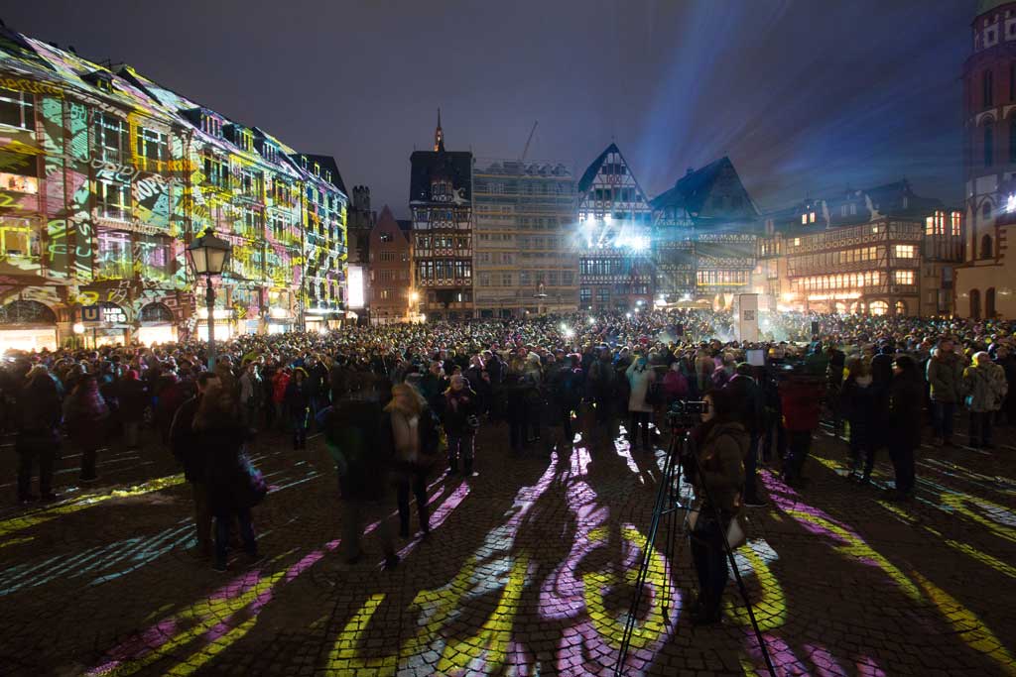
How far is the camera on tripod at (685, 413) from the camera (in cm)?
376.4
